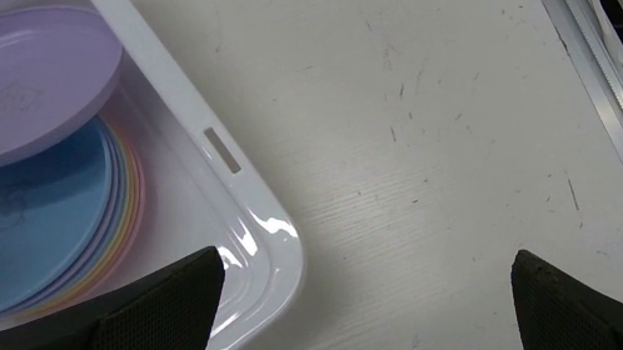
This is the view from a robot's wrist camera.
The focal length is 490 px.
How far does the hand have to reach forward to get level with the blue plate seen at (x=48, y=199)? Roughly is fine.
Estimated 0.18 metres.
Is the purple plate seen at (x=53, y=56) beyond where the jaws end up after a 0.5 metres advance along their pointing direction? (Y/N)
N
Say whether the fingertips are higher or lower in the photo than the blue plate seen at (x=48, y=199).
In the photo, the fingertips appear lower than the blue plate seen at (x=48, y=199).
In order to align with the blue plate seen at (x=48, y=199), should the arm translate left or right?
Should be left.
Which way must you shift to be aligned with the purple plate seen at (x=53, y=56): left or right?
Left for the purple plate seen at (x=53, y=56).
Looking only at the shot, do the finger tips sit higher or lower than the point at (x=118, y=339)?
In the shot, the finger tips appear higher than the point at (x=118, y=339).
